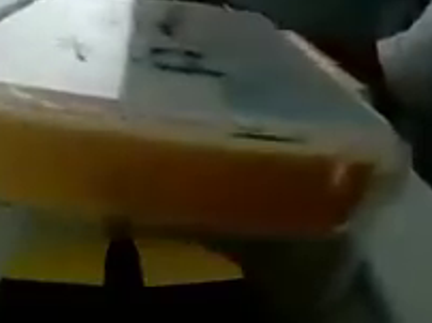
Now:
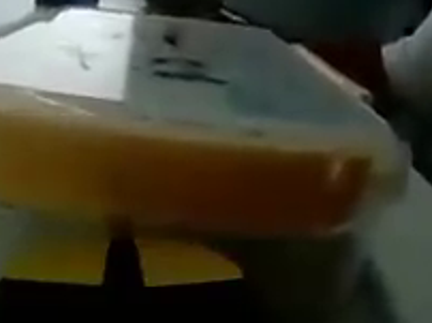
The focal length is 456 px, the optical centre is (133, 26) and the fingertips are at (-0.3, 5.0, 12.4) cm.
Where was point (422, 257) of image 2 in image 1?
[417, 257]
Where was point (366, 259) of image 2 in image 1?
[362, 260]
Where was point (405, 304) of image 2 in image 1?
[401, 305]
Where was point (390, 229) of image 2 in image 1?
[386, 230]
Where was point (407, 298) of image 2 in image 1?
[402, 298]
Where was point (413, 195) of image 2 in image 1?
[410, 195]
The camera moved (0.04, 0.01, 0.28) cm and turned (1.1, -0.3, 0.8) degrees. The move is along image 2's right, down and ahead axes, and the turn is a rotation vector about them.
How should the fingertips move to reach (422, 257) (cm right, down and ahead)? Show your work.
Match in image 1: (417, 257)
Lens distortion: too large to triangulate
Depth: about 18.2 cm
Right of the camera: about 15.3 cm
Down from the camera: about 12.2 cm
Offset = (right, down, depth) - fingertips = (15.3, 12.2, 18.2) - (-0.3, 5.0, 12.4) = (15.6, 7.2, 5.8) cm
Would the fingertips close on that exact spot? no
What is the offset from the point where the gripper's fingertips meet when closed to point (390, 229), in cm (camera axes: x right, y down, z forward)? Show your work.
Match in image 1: (386, 230)
Lens distortion: too large to triangulate
Depth: about 21.3 cm
Right of the camera: about 14.8 cm
Down from the camera: about 11.7 cm
Offset = (right, down, depth) - fingertips = (14.8, 11.7, 21.3) - (-0.3, 5.0, 12.4) = (15.1, 6.7, 8.9) cm
Would the fingertips close on that exact spot? no
